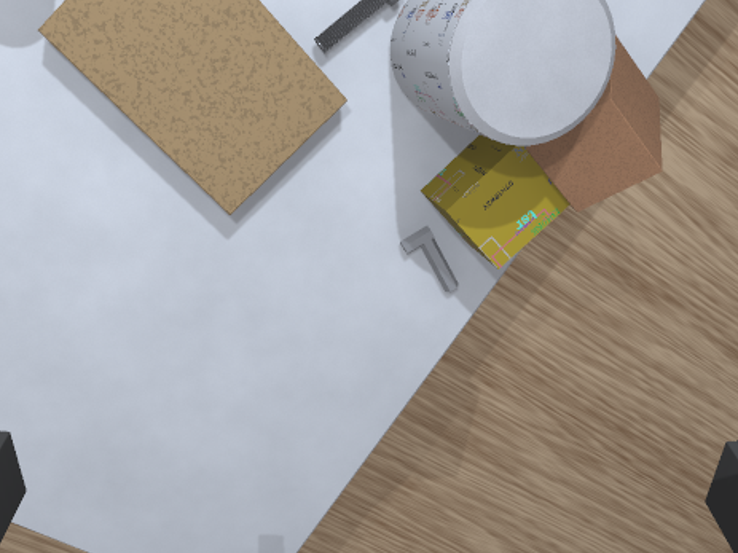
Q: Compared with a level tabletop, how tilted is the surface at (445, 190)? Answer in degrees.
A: 90 deg
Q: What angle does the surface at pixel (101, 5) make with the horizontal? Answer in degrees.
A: 0 deg
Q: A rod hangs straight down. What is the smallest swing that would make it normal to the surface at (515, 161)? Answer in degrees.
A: 1 deg
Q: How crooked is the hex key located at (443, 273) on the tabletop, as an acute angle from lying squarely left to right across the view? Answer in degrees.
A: 61 deg
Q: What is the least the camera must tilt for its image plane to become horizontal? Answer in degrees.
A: 23 deg
